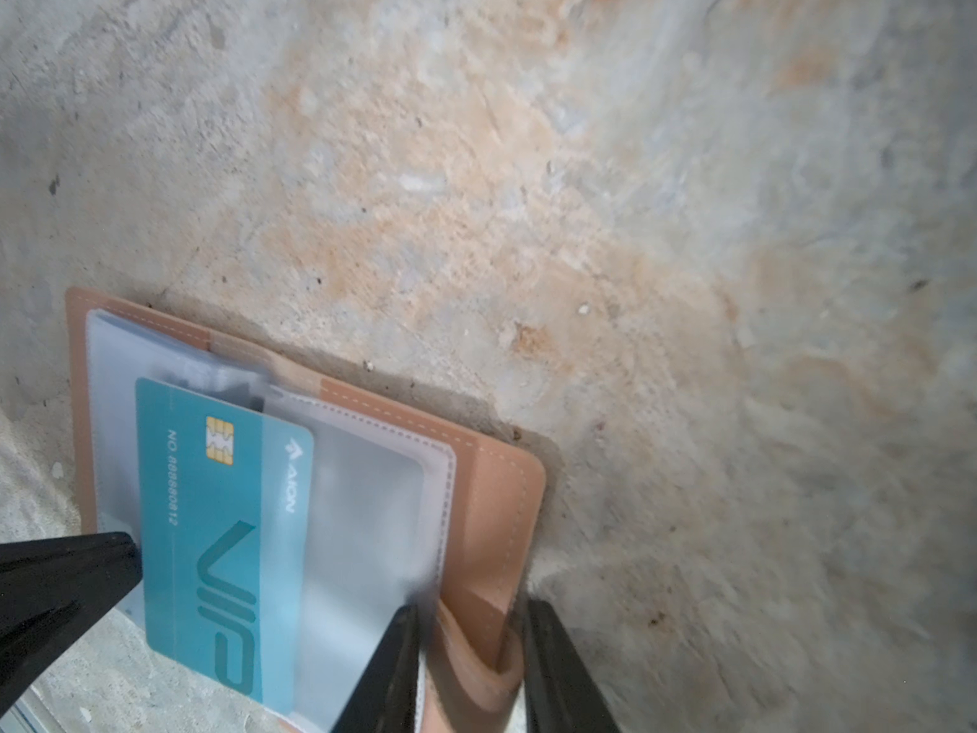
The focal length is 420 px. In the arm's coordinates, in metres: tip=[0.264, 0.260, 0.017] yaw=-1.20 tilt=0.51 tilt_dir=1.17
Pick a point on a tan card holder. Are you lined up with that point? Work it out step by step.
Tan card holder: pixel (477, 662)
Going straight down, the gripper lands at: (481, 613)
Offset right in the image ~ 0.000 m
Offset up in the image ~ -0.009 m
Image right, in the arm's axes = (cos(yaw), sin(yaw)) = (cos(-1.20), sin(-1.20)) = (0.362, -0.932)
Image up, in the arm's axes = (-sin(yaw), cos(yaw)) = (0.932, 0.362)
Move = offset right * image right + offset up * image up = 0.000 * (0.362, -0.932) + (-0.009) * (0.932, 0.362) = (-0.008, -0.003) m
Target = tip + move = (0.264, 0.260) + (-0.008, -0.003) = (0.256, 0.257) m
Length of the move = sqrt((-0.008)**2 + (-0.003)**2) = 0.009 m
Lined up (within 0.02 m)? 0.009 < 0.02, so yes
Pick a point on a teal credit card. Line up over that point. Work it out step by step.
Teal credit card: pixel (225, 463)
Going straight down, the gripper lands at: (481, 613)
Offset right in the image ~ -0.075 m
Offset up in the image ~ 0.027 m
Image right, in the arm's axes = (cos(yaw), sin(yaw)) = (cos(-1.20), sin(-1.20)) = (0.362, -0.932)
Image up, in the arm's axes = (-sin(yaw), cos(yaw)) = (0.932, 0.362)
Move = offset right * image right + offset up * image up = -0.075 * (0.362, -0.932) + 0.027 * (0.932, 0.362) = (-0.002, 0.080) m
Target = tip + move = (0.264, 0.260) + (-0.002, 0.080) = (0.262, 0.340) m
Length of the move = sqrt((-0.002)**2 + 0.080**2) = 0.080 m
Lined up to begin with (within 0.02 m)? 0.080 >= 0.02, so no
